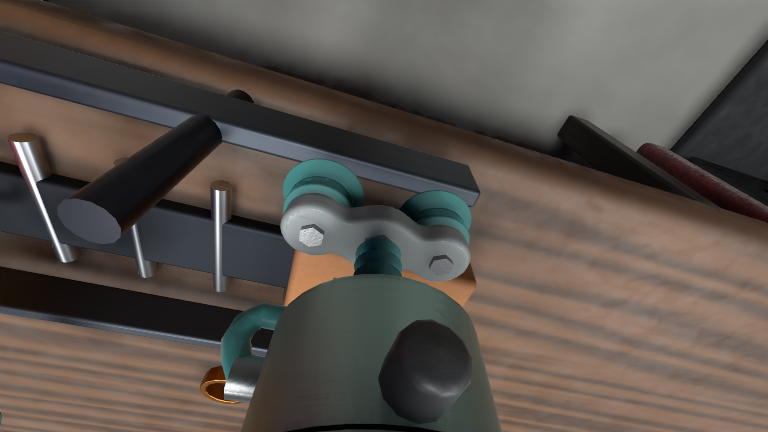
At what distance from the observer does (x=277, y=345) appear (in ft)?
0.21

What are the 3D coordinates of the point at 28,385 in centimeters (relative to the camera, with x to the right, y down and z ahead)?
(-52.5, 25.0, 46.7)

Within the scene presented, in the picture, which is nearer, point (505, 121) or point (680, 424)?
point (680, 424)

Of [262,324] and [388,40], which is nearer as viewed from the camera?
[262,324]

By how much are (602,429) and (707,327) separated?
0.943 ft

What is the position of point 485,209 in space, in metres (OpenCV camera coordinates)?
(0.089, -0.006, 0.276)

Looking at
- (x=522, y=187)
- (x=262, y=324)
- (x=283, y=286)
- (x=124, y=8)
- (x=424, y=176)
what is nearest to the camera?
(x=262, y=324)

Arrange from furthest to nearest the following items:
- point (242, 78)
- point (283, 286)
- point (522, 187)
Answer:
point (283, 286), point (522, 187), point (242, 78)

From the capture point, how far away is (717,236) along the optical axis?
29.2cm

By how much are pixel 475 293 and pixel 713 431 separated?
58.0 cm

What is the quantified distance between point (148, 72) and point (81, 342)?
0.39 meters

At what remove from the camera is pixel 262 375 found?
6.2cm

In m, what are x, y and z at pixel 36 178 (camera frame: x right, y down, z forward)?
(-0.270, -0.029, 0.245)

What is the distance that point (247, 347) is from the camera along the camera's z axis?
7.1 centimetres

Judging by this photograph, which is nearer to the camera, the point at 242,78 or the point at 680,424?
the point at 242,78

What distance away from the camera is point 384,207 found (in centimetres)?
11.2

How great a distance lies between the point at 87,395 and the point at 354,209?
0.64 metres

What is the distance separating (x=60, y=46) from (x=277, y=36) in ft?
2.83

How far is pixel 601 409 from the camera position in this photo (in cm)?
49.5

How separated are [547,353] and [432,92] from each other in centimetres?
85.8

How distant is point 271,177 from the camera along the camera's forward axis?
259 millimetres

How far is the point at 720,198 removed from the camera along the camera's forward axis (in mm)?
676

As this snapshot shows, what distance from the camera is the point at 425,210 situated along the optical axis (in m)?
0.12
